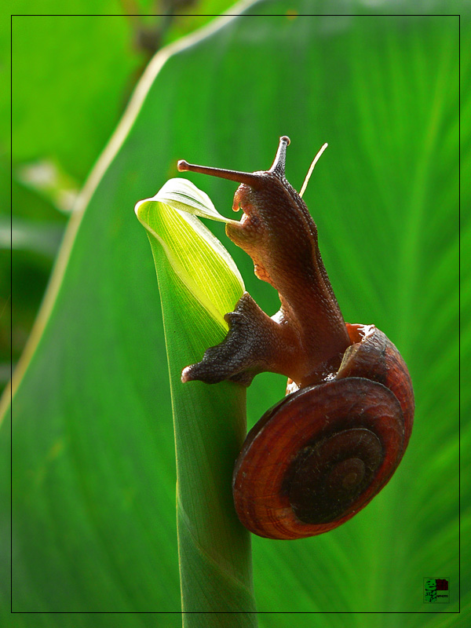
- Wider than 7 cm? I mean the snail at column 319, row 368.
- No.
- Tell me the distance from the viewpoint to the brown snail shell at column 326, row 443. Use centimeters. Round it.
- 11 cm.
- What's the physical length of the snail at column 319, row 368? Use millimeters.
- 54 mm.
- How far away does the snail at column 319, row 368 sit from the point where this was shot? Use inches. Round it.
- 5 in.
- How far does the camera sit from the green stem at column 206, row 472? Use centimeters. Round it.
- 11 cm.
